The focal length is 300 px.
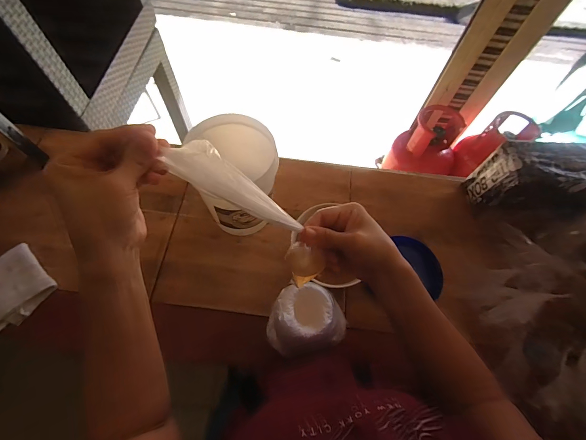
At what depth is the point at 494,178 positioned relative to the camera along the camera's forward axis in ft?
2.101

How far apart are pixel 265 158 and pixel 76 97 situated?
1.954 ft

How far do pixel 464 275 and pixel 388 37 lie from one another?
2.256 meters

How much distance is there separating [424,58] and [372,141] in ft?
2.704

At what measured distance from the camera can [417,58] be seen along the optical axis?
219.5cm

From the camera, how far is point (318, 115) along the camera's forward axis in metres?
2.182

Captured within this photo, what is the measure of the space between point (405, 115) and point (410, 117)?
0.043m

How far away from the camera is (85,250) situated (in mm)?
237

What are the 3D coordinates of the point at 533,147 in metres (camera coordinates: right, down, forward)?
(0.489, -0.148, 0.605)

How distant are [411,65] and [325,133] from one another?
81.3cm

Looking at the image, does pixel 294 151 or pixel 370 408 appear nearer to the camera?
pixel 370 408

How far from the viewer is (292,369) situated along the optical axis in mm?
500

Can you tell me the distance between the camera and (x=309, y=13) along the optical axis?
2399 mm

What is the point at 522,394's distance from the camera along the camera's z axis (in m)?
0.541

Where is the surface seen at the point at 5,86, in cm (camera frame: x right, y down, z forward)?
(-80.1, -37.2, 82.7)

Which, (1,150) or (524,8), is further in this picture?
(524,8)

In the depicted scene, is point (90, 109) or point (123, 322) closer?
point (123, 322)

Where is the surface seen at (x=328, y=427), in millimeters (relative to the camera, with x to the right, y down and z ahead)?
(32, 184, 263)

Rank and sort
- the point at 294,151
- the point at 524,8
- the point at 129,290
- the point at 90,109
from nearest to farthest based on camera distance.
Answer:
the point at 129,290, the point at 90,109, the point at 524,8, the point at 294,151

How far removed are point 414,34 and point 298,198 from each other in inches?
90.22

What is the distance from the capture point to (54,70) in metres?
0.697

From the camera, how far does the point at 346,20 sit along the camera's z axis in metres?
2.378

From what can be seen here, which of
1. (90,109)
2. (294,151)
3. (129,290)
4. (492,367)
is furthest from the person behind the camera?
(294,151)
